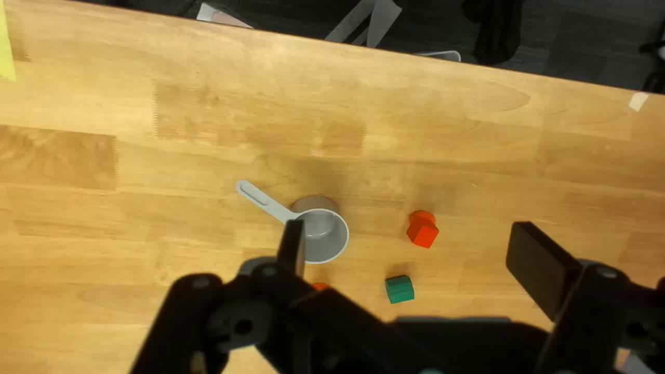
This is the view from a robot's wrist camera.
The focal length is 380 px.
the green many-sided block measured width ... 0.04m
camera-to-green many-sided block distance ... 0.61m
